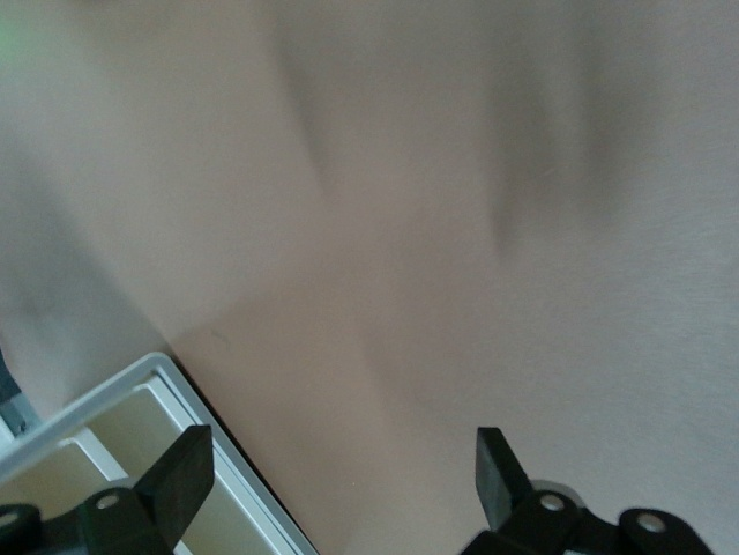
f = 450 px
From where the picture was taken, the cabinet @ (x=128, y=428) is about 37 cm away.
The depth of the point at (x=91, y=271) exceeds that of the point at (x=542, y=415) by 17 cm.
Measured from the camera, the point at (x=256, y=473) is 43 cm away.
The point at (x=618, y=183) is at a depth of 17 cm.
